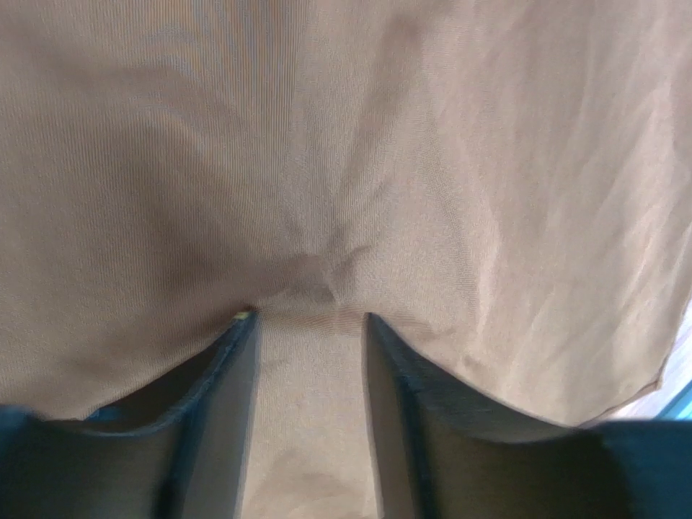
[request] Which is farther out, the napkin at pixel (278,140) or pixel (117,161)?
[reply] napkin at pixel (278,140)
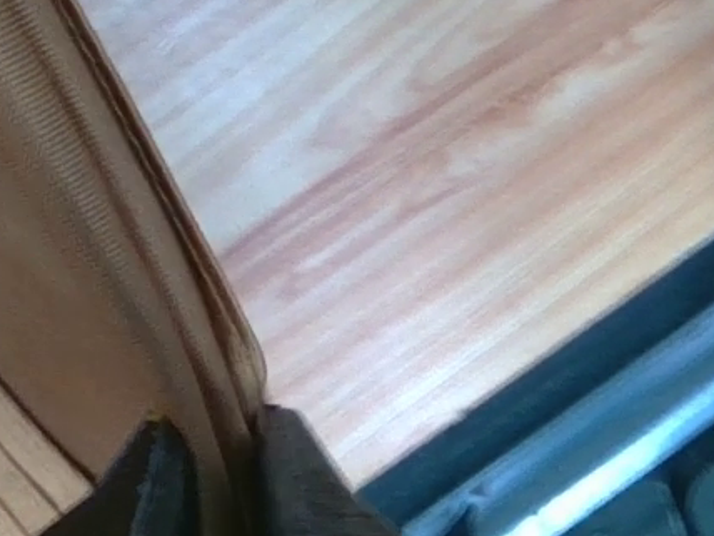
[request] Which is farther out, pixel (671,171) or pixel (172,344)?
[reply] pixel (671,171)
